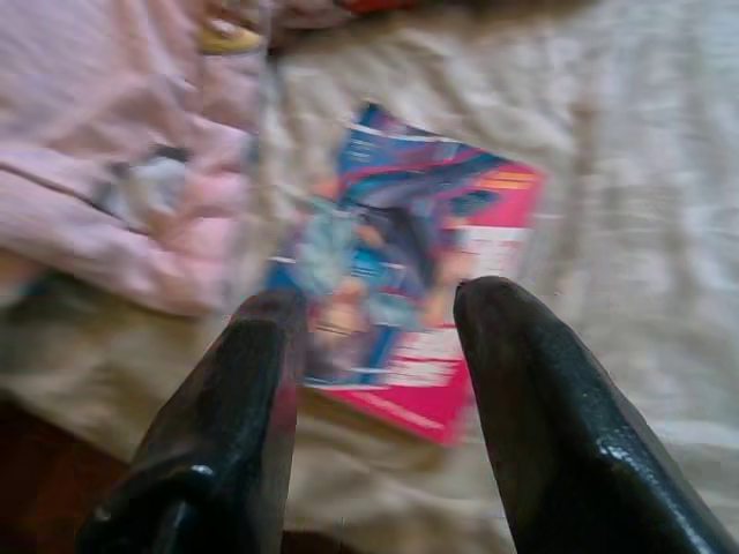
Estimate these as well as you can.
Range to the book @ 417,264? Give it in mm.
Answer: 307 mm
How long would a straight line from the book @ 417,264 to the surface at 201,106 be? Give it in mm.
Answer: 191 mm
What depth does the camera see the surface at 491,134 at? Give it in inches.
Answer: 14.2 in
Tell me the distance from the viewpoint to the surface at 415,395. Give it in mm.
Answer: 275 mm
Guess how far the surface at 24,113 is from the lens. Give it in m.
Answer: 0.284 m
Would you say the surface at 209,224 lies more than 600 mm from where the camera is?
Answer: no
